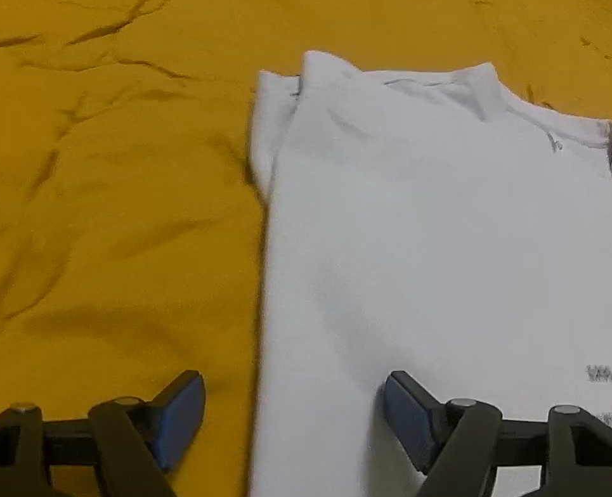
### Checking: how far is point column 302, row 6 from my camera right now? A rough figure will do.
333 millimetres

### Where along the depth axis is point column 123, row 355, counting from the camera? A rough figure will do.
150 millimetres

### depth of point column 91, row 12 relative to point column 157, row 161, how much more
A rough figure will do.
49 millimetres

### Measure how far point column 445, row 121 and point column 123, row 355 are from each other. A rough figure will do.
236 millimetres

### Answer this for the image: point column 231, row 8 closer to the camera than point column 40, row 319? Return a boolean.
false

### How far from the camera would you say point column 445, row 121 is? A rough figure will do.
290 millimetres

